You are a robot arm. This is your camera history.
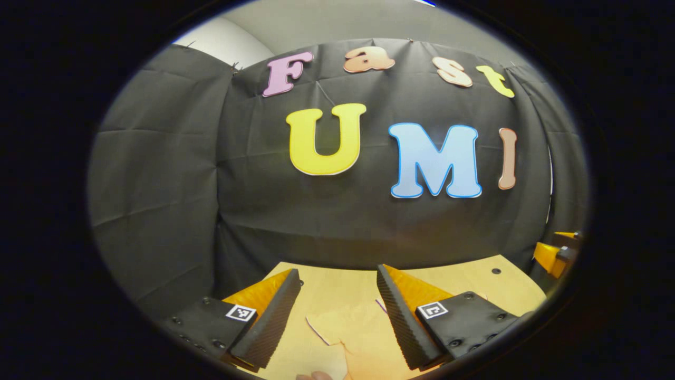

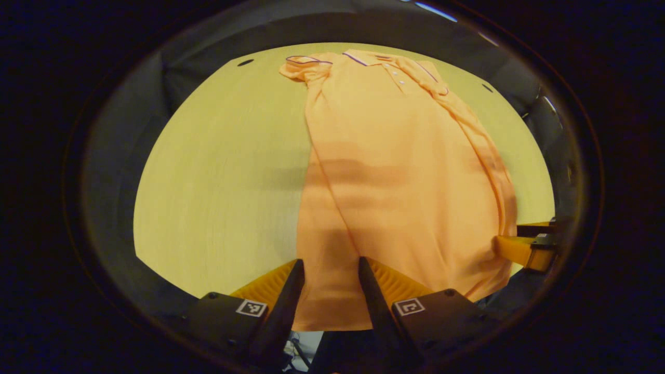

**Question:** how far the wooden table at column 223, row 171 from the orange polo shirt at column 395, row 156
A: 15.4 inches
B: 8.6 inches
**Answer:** B

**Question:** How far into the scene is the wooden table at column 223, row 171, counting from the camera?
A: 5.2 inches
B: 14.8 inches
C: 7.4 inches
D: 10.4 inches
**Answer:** C

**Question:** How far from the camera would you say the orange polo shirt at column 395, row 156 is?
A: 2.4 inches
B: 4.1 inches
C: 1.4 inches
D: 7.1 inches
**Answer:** D

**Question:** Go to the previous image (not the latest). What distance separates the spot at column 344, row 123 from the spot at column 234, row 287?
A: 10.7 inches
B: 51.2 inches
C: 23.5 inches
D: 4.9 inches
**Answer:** B

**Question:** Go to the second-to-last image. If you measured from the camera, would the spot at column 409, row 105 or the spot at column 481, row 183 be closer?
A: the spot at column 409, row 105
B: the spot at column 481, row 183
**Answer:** B

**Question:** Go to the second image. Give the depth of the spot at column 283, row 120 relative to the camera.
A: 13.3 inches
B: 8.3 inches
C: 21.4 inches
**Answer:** B

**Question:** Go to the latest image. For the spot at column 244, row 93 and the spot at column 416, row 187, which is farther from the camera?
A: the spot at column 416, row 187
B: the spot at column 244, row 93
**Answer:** B

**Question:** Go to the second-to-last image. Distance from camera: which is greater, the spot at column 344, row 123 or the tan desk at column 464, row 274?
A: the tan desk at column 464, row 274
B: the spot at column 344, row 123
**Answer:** B

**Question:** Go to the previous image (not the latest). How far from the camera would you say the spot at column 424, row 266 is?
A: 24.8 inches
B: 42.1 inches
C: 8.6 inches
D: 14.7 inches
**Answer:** A

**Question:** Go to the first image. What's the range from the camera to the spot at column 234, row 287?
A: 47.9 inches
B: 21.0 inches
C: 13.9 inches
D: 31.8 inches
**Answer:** D

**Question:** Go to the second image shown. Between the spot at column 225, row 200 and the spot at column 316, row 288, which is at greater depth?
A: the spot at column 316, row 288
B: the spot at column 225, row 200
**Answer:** B

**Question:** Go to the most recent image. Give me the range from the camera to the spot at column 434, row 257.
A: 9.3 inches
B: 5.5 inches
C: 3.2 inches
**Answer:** B

